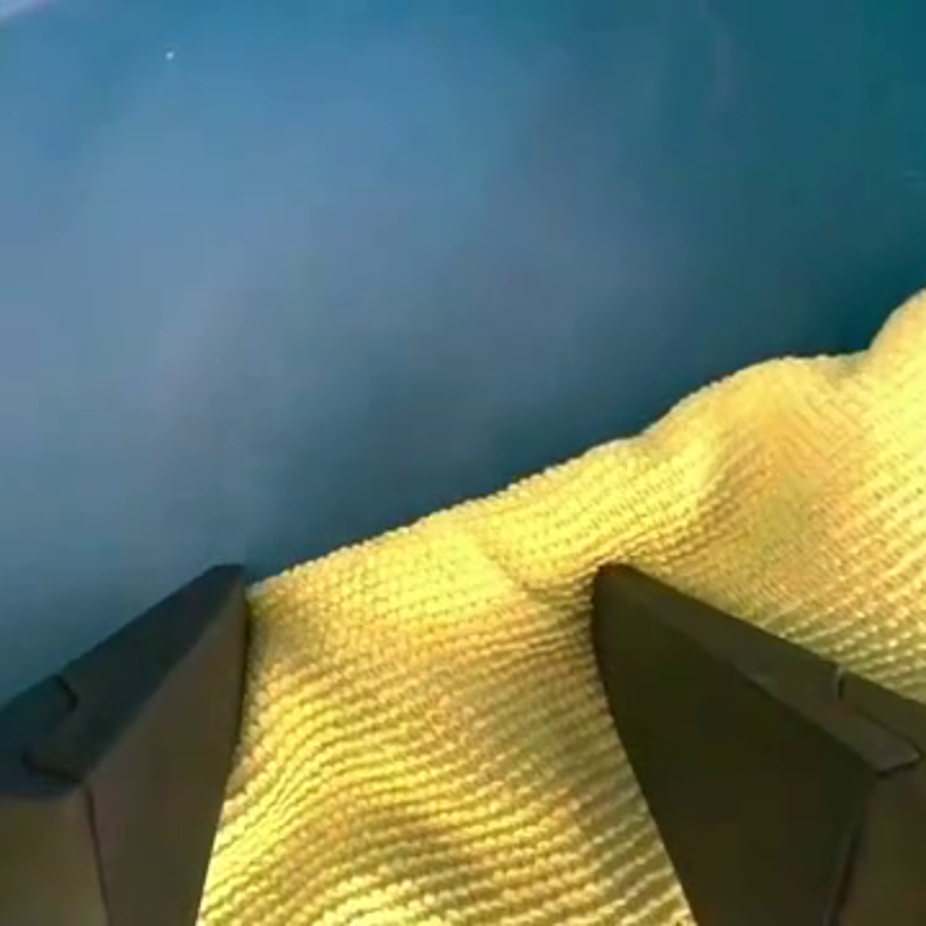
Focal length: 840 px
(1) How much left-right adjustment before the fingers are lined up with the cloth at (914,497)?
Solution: It's 2 inches to the right.
